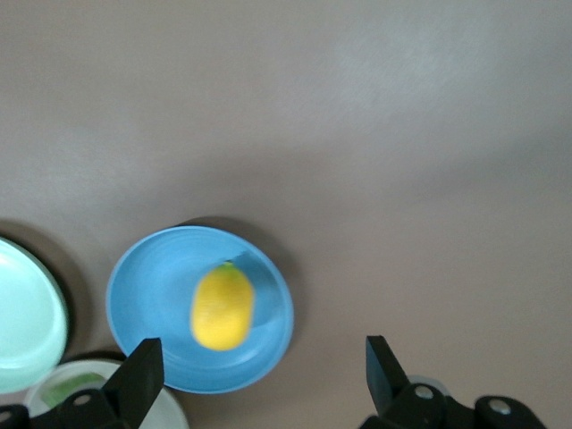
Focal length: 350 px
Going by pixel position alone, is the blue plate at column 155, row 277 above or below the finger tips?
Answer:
above
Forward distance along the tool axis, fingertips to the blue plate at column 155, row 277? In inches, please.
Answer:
8.7
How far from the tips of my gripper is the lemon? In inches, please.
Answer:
6.8
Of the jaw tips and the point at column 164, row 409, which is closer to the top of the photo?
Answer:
the jaw tips
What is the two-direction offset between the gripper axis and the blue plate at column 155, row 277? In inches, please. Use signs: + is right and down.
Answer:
(-5.3, 1.4)
